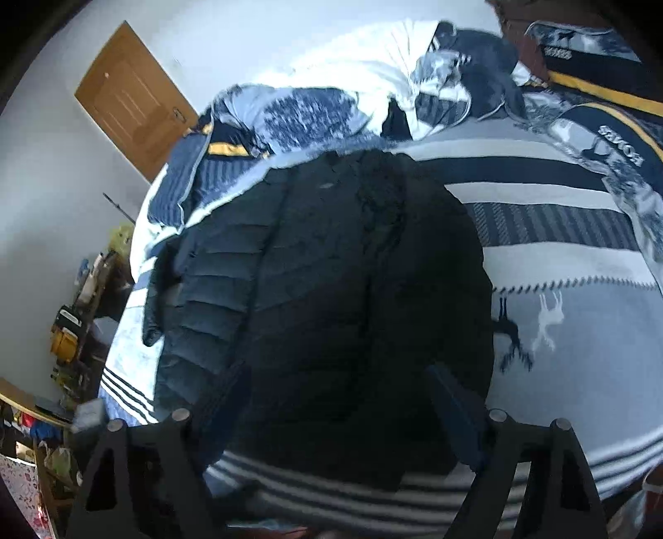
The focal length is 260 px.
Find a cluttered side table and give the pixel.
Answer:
(71, 332)

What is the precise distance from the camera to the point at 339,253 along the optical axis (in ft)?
1.232

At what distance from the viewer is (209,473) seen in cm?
31.6

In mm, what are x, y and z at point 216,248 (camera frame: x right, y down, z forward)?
(-278, -102, 532)

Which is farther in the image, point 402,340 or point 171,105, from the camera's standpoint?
point 171,105

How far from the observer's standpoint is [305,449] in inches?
10.74

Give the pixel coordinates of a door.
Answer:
(133, 108)

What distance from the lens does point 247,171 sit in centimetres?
84.3

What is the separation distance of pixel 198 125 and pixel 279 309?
1009 millimetres

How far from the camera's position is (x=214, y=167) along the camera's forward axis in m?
0.797

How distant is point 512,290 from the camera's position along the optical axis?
0.280 metres

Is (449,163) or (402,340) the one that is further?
(449,163)

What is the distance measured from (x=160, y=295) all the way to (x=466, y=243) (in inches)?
26.17

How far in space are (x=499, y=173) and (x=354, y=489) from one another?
1.876ft

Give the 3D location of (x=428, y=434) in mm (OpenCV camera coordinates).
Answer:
(95, 148, 224)

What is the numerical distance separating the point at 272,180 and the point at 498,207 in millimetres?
518

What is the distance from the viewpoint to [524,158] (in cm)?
37.2

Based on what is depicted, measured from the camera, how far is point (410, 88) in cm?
50.8

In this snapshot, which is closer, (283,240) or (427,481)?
(427,481)

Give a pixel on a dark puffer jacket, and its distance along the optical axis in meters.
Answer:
(332, 290), 0.354 meters
